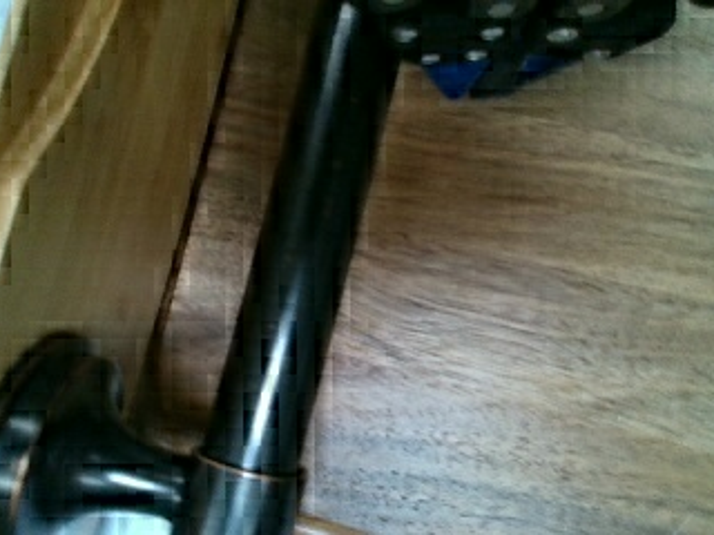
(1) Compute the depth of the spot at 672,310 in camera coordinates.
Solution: 20.5 cm
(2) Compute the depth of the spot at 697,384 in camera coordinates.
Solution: 20.3 cm
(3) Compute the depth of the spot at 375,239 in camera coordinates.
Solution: 21.1 cm
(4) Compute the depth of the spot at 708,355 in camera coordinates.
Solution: 20.4 cm
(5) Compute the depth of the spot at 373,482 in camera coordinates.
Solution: 20.4 cm
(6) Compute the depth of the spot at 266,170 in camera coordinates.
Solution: 21.4 cm
